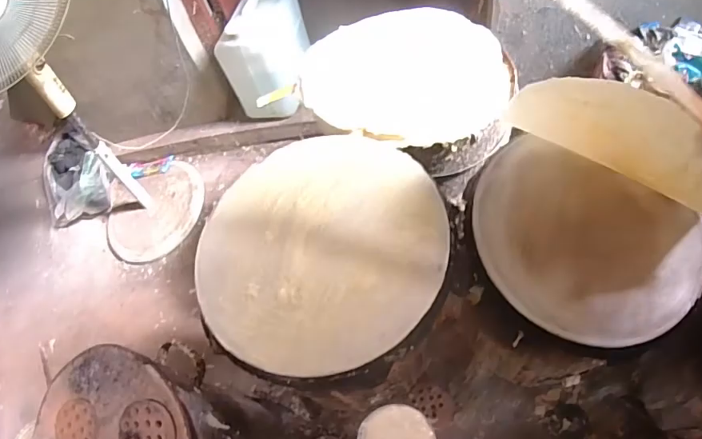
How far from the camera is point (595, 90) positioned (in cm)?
49.7

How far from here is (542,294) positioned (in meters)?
0.625

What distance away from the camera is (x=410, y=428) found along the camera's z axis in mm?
553

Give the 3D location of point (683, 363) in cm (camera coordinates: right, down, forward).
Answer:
(63.6, 25.6, 75.5)

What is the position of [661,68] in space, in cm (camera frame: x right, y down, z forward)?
(29.4, -16.8, 40.6)

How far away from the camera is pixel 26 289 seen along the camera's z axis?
1.940 m

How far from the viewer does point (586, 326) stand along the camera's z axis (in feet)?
1.953

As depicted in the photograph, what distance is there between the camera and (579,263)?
0.629 metres

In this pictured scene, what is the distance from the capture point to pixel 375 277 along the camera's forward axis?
67.9cm

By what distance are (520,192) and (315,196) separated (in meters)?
0.312

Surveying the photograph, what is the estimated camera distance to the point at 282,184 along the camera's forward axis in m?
0.788

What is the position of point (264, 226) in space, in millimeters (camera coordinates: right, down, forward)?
(-134, 8, 760)

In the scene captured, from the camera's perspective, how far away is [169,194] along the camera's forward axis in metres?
1.845
